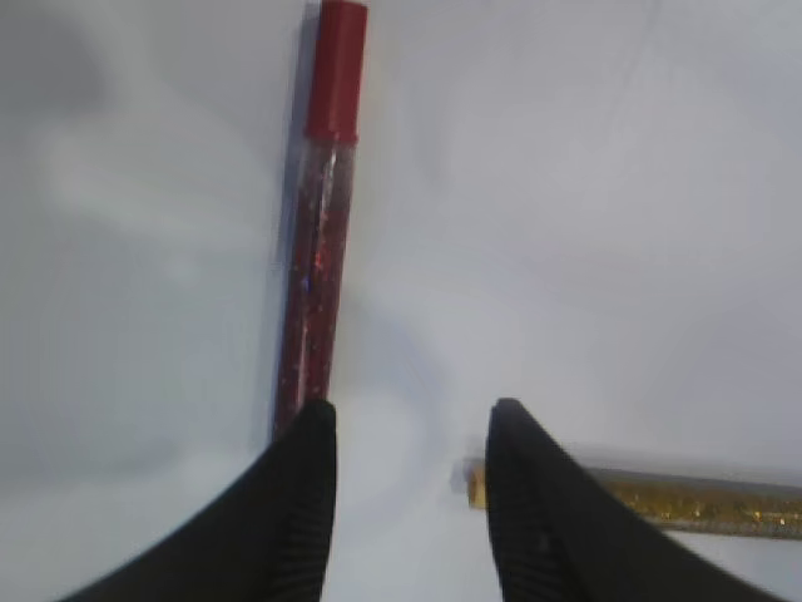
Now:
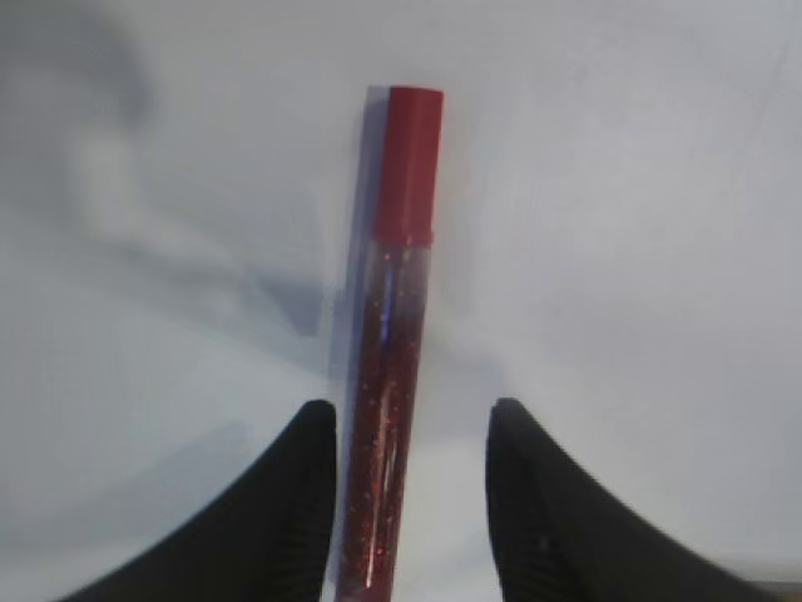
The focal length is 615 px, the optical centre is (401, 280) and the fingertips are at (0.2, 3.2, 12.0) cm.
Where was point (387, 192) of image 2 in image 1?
[318, 94]
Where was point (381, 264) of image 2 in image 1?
[312, 159]
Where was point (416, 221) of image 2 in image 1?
[343, 119]
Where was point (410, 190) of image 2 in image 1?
[337, 91]
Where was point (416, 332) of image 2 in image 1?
[342, 223]
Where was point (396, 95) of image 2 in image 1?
[327, 8]
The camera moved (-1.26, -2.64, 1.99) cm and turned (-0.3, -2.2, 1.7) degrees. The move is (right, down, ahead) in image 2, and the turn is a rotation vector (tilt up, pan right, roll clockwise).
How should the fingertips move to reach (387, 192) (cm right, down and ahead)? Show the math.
Same point in image 1: (318, 94)
Lens distortion: small
With the camera's turn undone = (318, 94) rotated by (0.3, 2.2, -1.7) degrees = (336, 94)
Disparity in y = 94 - 192 = -98 px
Pixels from centre = 94 - 280 = -186 px
Depth = (focal length * move down - pixels from centre * move ahead) / disparity = (615 * (-2.64) - (-186) * 1.99) / (-98) = (-1623.6 - (-370.14)) / (-98) = -1253.46 / (-98) = 12.8 cm
Right of the camera = (x - centre x) * depth / focal length = (387 - 401) * 12.8 / 615 = -0.3 cm
Down from the camera = (y - centre y) * depth / focal length = (192 - 280) * 12.8 / 615 = -1.8 cm
From the fingertips = (right, down, depth) - fingertips = (-0.3, -1.8, 12.8) - (0.2, 3.2, 12.0) = (-0.5, -5.0, 0.8) cm
Between the fingers? no
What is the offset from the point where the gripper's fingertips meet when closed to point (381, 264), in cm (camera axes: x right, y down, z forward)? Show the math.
Same point in image 1: (312, 159)
Lens distortion: small
With the camera's turn undone = (312, 159) rotated by (0.3, 2.2, -1.7) degrees = (332, 159)
Disparity in y = 159 - 264 = -105 px
Pixels from centre = 159 - 280 = -121 px
Depth = (focal length * move down - pixels from centre * move ahead) / disparity = (615 * (-2.64) - (-121) * 1.99) / (-105) = (-1623.6 - (-240.79)) / (-105) = -1382.81 / (-105) = 13.2 cm
Right of the camera = (x - centre x) * depth / focal length = (381 - 401) * 13.2 / 615 = -0.4 cm
Down from the camera = (y - centre y) * depth / focal length = (264 - 280) * 13.2 / 615 = -0.3 cm
From the fingertips = (right, down, depth) - fingertips = (-0.4, -0.3, 13.2) - (0.2, 3.2, 12.0) = (-0.6, -3.5, 1.2) cm
Between the fingers? no
